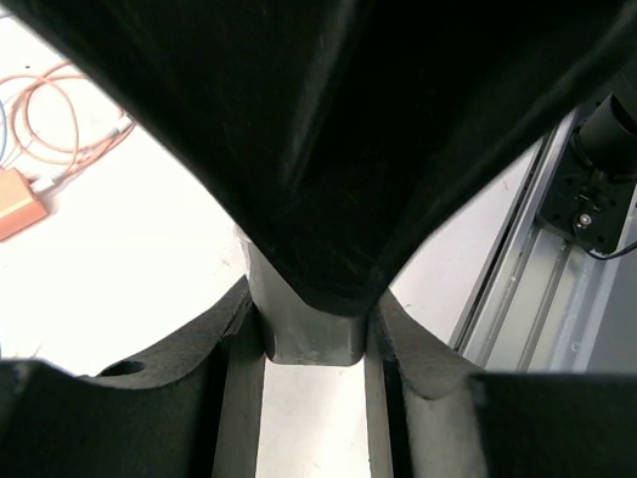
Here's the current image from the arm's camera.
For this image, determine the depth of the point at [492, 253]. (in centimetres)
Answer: 39.3 centimetres or so.
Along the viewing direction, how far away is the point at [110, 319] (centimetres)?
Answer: That's 35.9 centimetres.
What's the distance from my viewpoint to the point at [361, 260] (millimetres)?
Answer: I'd say 83 millimetres.
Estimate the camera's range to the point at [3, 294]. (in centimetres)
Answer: The camera is 36.3 centimetres from the point at [3, 294].
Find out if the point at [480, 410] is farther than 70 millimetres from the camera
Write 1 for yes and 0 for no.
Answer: 0
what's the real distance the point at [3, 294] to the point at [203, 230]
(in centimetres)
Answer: About 15.3 centimetres apart.
